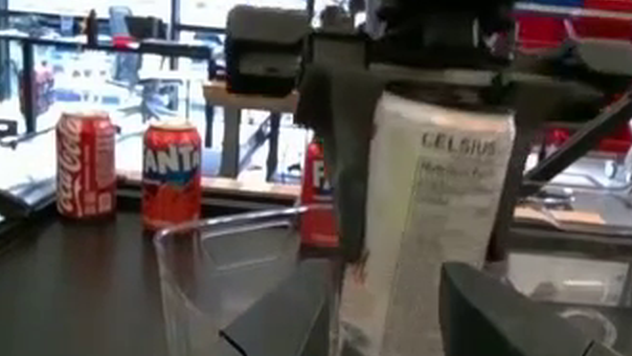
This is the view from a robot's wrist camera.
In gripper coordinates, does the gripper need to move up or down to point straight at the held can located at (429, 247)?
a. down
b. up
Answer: a
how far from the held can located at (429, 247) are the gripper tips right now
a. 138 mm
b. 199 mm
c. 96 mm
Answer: a
